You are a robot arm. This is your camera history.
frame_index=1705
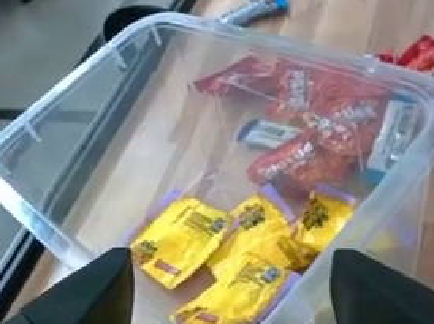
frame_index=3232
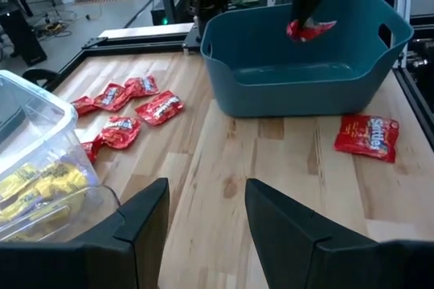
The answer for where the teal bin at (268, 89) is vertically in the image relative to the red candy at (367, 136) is up.
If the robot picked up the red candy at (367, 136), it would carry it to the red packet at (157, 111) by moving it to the left in the frame.
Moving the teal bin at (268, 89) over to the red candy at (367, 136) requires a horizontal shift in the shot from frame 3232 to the right.
